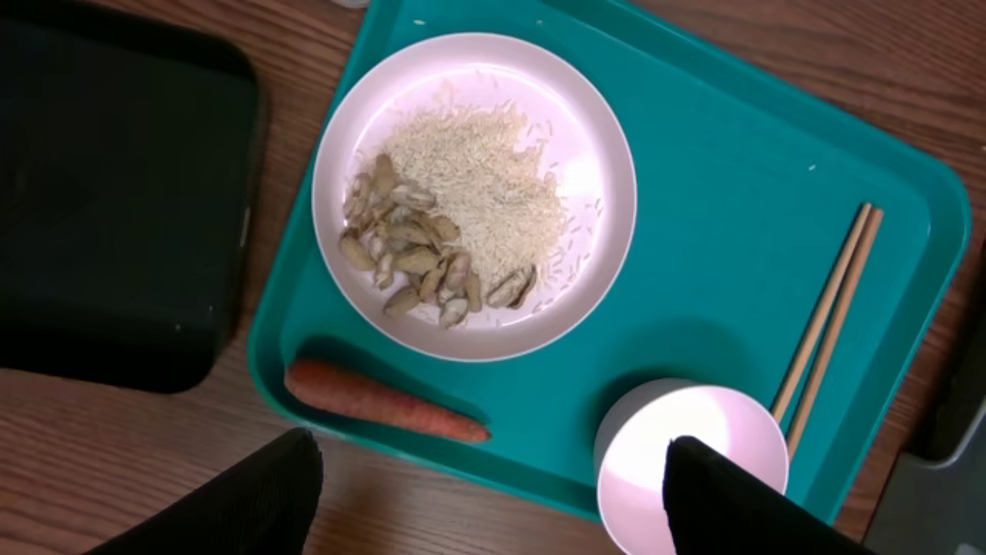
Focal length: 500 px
**Question:** From the camera's view, which way would the carrot have to be slid to move it toward the gripper, left or right?
**Answer:** Right

**Question:** If the carrot slid a bit rightward in the camera's view, would the room between it and the gripper become smaller or larger?
**Answer:** Smaller

